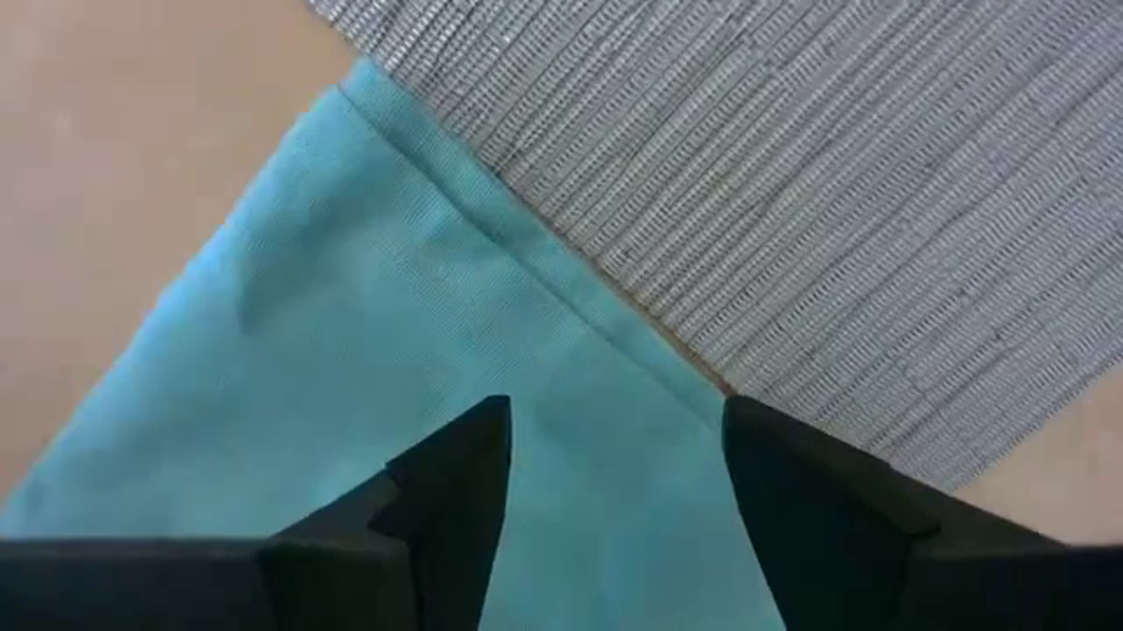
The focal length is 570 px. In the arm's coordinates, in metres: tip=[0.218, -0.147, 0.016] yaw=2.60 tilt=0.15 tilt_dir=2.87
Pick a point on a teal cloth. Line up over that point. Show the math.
Teal cloth: pixel (383, 298)
Where the gripper would land: (601, 386)
Gap right in the picture ≈ -0.045 m
Gap up in the picture ≈ 0.022 m
Picture right, in the arm's axes = (cos(yaw), sin(yaw)) = (cos(2.60), sin(2.60)) = (-0.857, 0.516)
Picture up, in the arm's axes = (-sin(yaw), cos(yaw)) = (-0.516, -0.857)
Move = gap right × picture right + gap up × picture up = -0.045 × (-0.857, 0.516) + 0.022 × (-0.516, -0.857) = (0.027, -0.042) m
Target = tip + move = (0.218, -0.147) + (0.027, -0.042) = (0.245, -0.189) m
Length of the move = √(0.027² + (-0.042)²) = 0.050 m
Lined up already (within 0.02 m)? 0.050 ≥ 0.02, so no
